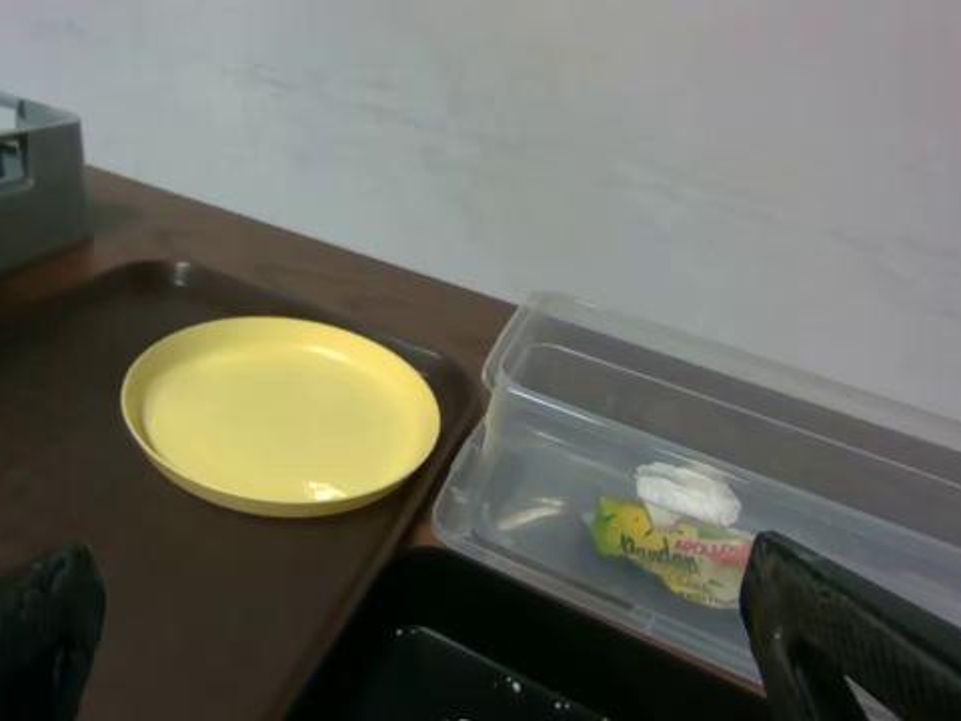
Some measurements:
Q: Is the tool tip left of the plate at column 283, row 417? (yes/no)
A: no
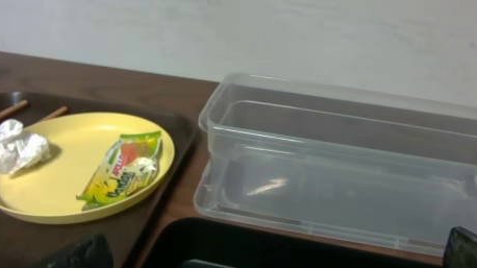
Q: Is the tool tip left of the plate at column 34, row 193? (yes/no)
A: no
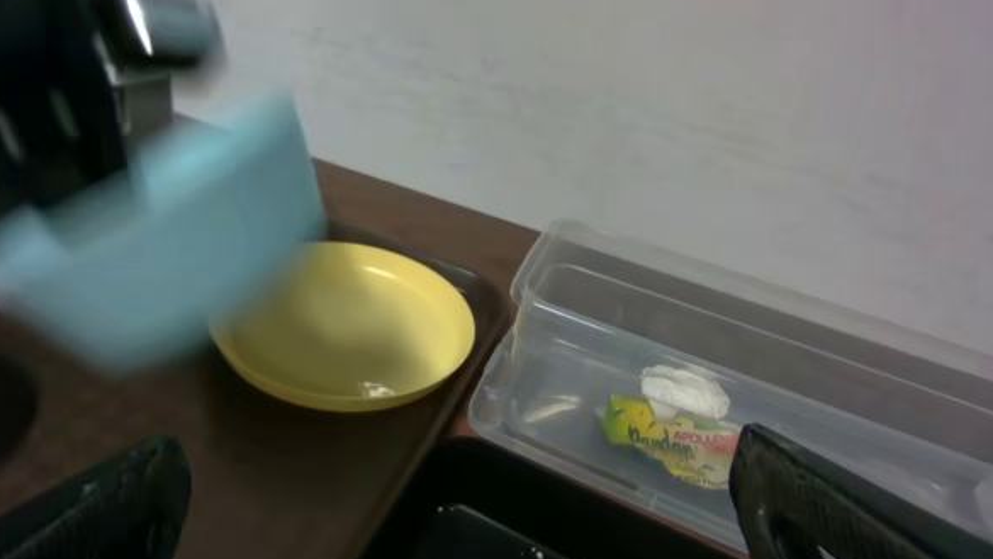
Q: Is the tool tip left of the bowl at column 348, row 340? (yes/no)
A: no
